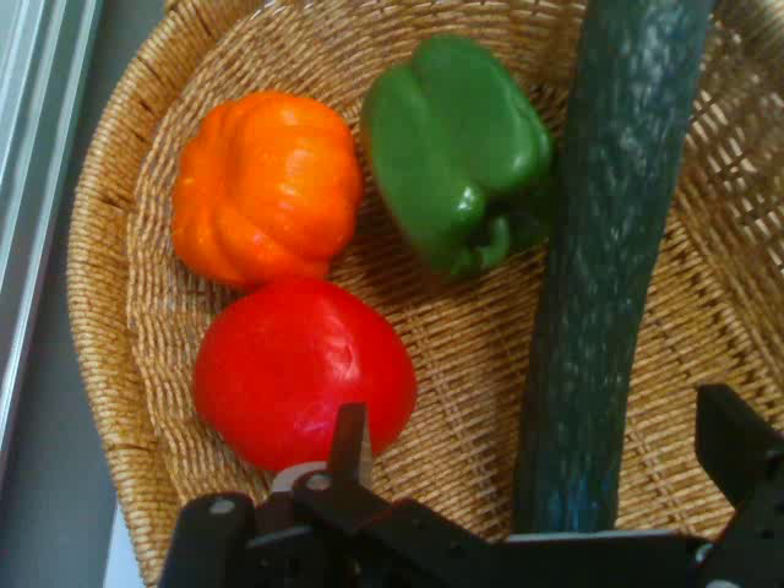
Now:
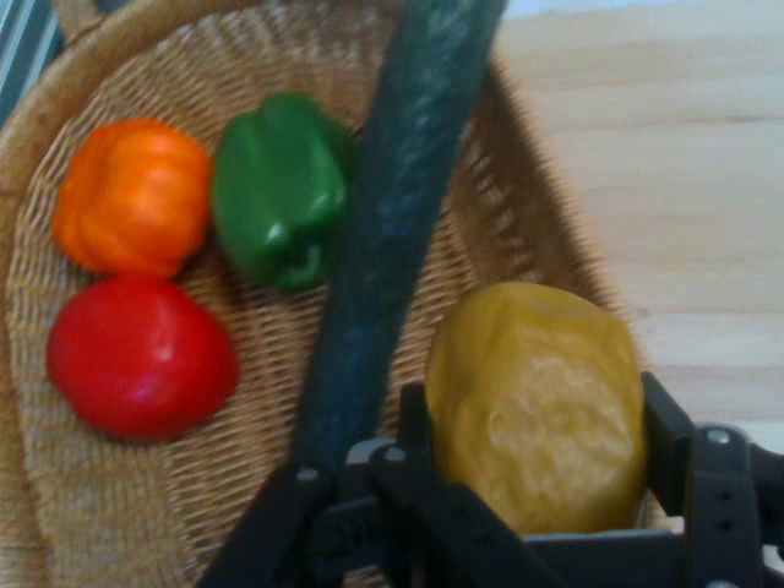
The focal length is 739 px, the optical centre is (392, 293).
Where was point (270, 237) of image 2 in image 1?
[461, 208]
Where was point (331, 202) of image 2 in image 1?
[536, 155]
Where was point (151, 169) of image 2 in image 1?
[296, 147]
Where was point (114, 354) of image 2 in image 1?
[287, 377]
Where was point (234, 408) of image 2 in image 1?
[410, 429]
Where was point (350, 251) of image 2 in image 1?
[586, 211]
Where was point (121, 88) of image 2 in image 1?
[226, 63]
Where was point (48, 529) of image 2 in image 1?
out of view
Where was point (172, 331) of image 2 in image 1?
[351, 341]
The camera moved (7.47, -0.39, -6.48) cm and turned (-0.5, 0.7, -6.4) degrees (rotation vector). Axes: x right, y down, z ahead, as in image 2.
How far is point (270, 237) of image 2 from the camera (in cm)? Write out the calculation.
Match in image 1: (461, 208)
Lens distortion: small
Without the rotation = (461, 208) rotated by (0.5, -0.7, 6.4) degrees = (461, 209)
Shift in x = 461 - 270 = 191 px
Pixels from centre = 461 - 392 = 69 px
Depth = (focal length · move right - pixels from centre · move ahead) / shift = (739 · 7.47 - 69 · (-6.48)) / 191 = (5520.33 - (-447.12)) / 191 = 5967.45 / 191 = 31.2 cm
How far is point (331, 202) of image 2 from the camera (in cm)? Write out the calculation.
Match in image 1: (536, 155)
Lens distortion: small
Without the rotation = (536, 155) rotated by (0.5, -0.7, 6.4) degrees = (542, 165)
Shift in x = 542 - 331 = 211 px
Pixels from centre = 542 - 392 = 150 px
Depth = (focal length · move right - pixels from centre · move ahead) / shift = (739 · 7.47 - 150 · (-6.48)) / 211 = (5520.33 - (-972)) / 211 = 6492.33 / 211 = 30.8 cm
